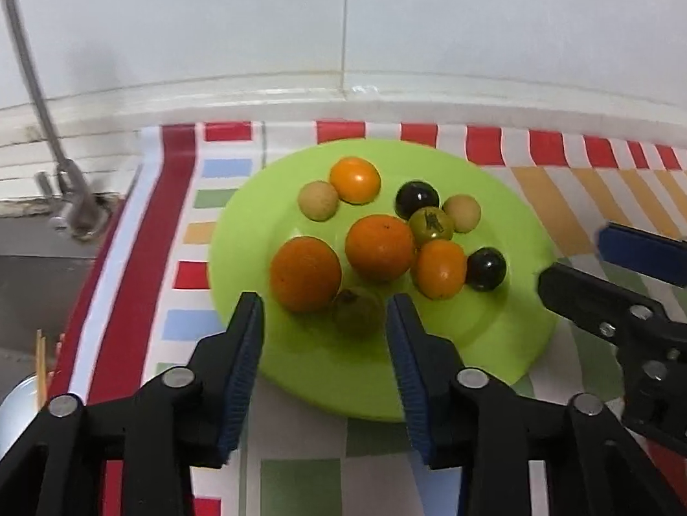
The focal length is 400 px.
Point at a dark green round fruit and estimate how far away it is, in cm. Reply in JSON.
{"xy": [485, 267], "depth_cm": 21.8}
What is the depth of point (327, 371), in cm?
18.2
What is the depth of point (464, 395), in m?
0.07
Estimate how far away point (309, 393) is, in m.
0.17
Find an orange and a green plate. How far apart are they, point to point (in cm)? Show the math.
Orange: pixel (305, 267), depth ~ 20.1 cm
Green plate: pixel (500, 331), depth ~ 20.0 cm
Difference in the image plane ~ 11.5 cm
Depth difference = 20.1 - 20.0 = 0.1 cm
Straight-line distance = sqrt(difference in the image plane**2 + depth difference**2) = sqrt(11.5**2 + 0.1**2) = 11.5 cm
